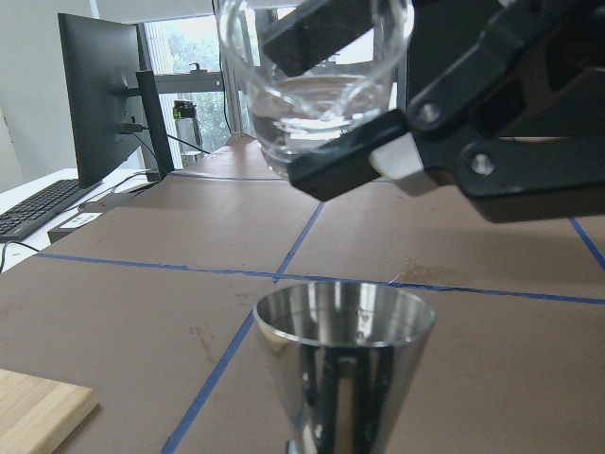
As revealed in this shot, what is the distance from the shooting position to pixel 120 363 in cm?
43.4

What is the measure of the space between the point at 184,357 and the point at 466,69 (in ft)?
1.312

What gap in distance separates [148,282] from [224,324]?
0.157m

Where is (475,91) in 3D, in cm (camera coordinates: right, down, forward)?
(4.2, -3.4, 10.8)

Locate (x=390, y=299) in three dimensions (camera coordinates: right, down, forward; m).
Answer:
(0.042, 0.034, 0.212)

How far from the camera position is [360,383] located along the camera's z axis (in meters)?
0.147

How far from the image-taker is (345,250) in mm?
628

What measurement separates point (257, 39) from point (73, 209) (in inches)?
47.16

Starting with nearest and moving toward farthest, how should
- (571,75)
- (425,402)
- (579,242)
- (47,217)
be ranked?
1. (571,75)
2. (425,402)
3. (579,242)
4. (47,217)

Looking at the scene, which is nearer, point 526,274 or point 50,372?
point 50,372

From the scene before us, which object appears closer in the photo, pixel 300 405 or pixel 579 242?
pixel 300 405

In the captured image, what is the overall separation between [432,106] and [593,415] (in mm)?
346

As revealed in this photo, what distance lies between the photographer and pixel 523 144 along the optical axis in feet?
0.329

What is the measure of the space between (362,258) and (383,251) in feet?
0.121

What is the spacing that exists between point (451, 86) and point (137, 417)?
368mm

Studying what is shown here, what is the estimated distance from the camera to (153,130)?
1.082 metres

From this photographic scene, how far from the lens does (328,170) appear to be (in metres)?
0.129

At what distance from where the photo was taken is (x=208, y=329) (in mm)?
476

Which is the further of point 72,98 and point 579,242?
point 72,98

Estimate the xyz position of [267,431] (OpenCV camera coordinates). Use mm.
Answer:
(-28, 160, 347)

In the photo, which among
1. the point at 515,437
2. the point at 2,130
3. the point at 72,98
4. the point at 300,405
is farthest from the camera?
the point at 2,130

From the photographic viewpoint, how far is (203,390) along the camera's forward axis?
393mm

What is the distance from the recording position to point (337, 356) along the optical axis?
13.8cm
